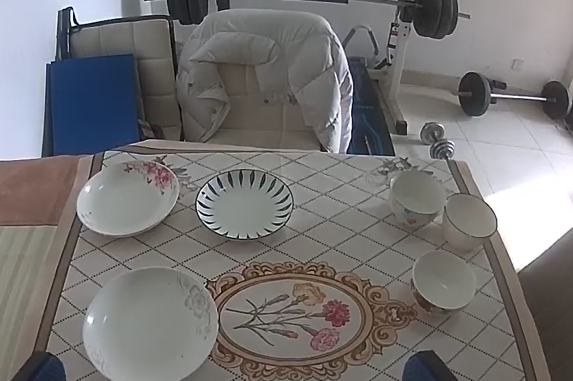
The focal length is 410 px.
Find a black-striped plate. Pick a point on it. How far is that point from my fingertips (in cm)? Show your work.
Where the fingertips would meet: at (231, 341), depth ~ 13.1 cm
Black-striped plate: at (245, 203), depth ~ 80.0 cm
Ahead = object depth - fingertip depth = 80.0 - 13.1 = 66.9 cm
Right of the fingertips ~ 2.6 cm
Down from the fingertips ~ -9.3 cm
Distance = sqrt(ahead**2 + right**2 + down**2) = sqrt(66.9**2 + 2.6**2 + (-9.3)**2) = 67.6 cm
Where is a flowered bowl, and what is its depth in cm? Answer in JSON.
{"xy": [417, 196], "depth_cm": 74.6}
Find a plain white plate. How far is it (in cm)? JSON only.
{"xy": [151, 326], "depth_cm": 63.2}
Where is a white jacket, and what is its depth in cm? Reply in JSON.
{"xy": [264, 78], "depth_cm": 130.1}
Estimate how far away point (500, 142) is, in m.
2.090
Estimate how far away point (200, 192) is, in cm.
78.7
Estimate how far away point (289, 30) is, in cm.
119.3
